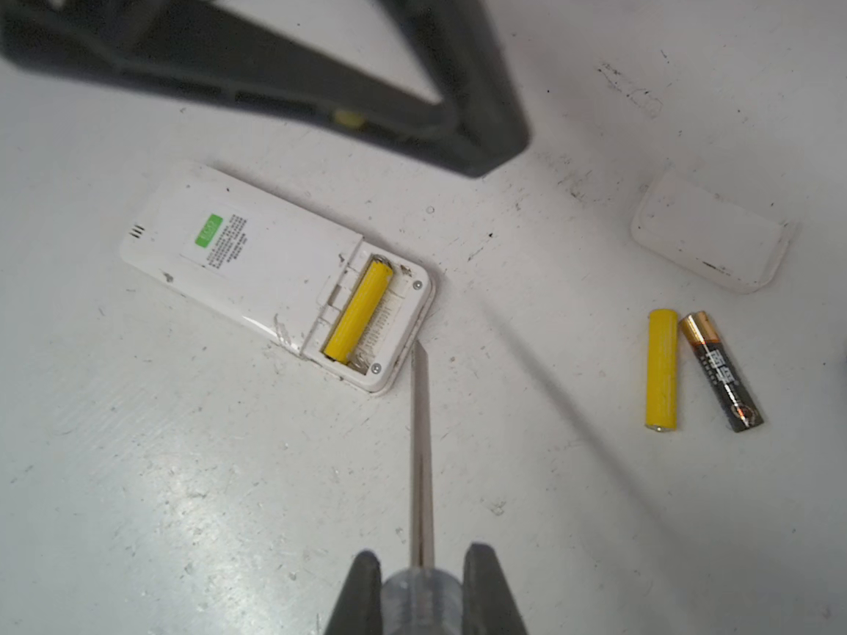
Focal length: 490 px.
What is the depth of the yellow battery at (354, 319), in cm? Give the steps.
Physical size ≈ 4.5 cm
Edges: (333, 360), (385, 261)
Size in pixels = √((385 - 333)² + (360 - 261)²) = 112 px
Distance from the camera = focal length · physical size / size in pixels = 490 · 4.5 / 112 = 19.7 cm
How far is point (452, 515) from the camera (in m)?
0.183
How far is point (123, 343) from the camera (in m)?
0.225
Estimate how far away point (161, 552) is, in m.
0.190
